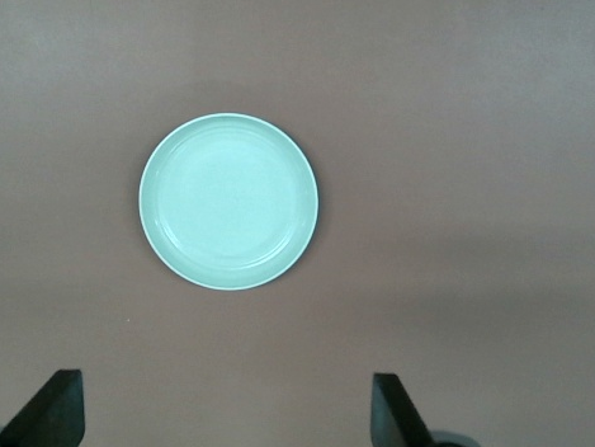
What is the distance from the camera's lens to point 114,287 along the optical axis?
580 millimetres

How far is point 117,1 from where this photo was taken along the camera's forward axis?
1.680 ft

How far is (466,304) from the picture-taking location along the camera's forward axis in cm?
60.5

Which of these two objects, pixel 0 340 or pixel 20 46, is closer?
pixel 20 46

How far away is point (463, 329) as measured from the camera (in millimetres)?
611

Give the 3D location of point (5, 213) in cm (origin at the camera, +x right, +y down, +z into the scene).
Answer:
(-34.4, -1.1, 55.5)

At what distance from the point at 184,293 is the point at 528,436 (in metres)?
0.47

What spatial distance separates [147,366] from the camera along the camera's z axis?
60.4cm

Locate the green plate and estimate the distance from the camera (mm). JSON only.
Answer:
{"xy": [228, 201], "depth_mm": 560}

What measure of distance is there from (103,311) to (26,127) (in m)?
0.23

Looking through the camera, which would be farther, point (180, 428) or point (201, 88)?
point (180, 428)

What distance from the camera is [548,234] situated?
591mm

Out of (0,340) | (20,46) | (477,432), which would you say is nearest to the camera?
(20,46)

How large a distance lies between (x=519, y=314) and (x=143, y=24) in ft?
1.81

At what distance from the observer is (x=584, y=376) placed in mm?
632

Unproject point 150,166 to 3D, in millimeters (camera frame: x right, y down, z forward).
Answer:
(-162, -62, 528)

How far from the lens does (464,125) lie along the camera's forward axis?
0.56 meters

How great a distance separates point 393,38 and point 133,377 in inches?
19.93
